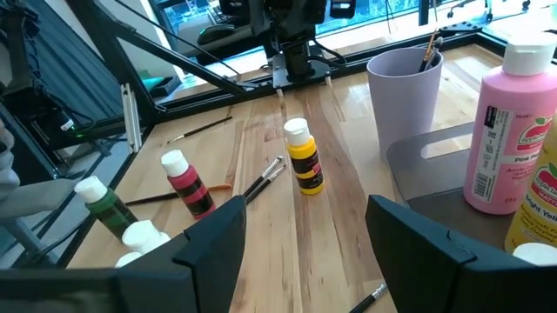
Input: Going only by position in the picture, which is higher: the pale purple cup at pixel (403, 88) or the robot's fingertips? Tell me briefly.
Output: The pale purple cup at pixel (403, 88) is higher in the picture.
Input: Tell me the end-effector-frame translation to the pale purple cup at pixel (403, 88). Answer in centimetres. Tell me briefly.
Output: It's 10.8cm to the right, 2.1cm up and 19.1cm forward.
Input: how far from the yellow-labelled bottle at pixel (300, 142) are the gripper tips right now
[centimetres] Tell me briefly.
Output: It's 20.7cm.
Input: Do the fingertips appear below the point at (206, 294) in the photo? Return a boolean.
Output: False.
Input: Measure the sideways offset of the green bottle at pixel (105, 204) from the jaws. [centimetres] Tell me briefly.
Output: Something like 22.6cm to the left.
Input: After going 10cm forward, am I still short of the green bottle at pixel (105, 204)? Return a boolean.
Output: True
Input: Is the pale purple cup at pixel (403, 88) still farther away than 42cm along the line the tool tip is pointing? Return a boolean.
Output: False
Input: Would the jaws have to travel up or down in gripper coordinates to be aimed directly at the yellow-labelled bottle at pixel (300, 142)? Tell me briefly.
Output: Shift down.
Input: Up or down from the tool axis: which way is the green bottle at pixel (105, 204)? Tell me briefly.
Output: You'd move down.
